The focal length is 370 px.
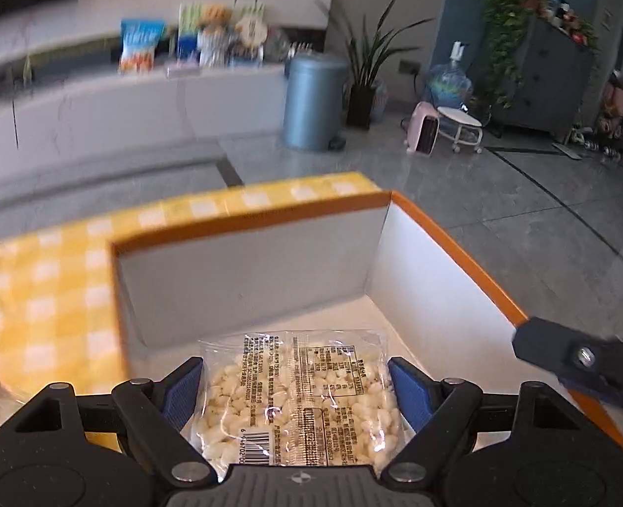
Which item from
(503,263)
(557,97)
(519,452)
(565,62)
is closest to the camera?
(519,452)

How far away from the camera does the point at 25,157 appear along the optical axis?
3.612ft

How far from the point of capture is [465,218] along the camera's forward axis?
4.158 ft

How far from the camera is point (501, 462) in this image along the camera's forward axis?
5.5 cm

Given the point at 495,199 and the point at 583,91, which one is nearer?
the point at 495,199

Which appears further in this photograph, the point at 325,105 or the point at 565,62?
the point at 565,62

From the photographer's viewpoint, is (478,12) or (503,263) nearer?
(503,263)

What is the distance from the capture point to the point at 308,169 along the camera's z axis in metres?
1.361

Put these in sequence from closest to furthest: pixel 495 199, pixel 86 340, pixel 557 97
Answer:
pixel 86 340
pixel 495 199
pixel 557 97

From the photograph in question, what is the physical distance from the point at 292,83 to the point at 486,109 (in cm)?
116.6

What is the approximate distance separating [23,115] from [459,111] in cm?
208.1

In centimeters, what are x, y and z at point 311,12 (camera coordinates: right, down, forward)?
(0.6, -116.9, 151.4)

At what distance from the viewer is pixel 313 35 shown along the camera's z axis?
63.25 inches

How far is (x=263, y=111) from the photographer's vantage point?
149.9 cm

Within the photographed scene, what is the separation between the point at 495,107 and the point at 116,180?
2.220 m

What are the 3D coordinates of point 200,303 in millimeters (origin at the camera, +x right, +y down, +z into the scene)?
(-76, 34, 243)

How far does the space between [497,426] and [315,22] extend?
1886mm

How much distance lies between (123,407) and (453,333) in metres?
0.225

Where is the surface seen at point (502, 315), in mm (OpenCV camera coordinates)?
(118, 37, 205)

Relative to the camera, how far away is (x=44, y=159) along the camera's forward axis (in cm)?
115.5

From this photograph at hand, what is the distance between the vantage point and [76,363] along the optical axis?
22.9cm

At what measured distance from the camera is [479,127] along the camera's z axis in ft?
5.690
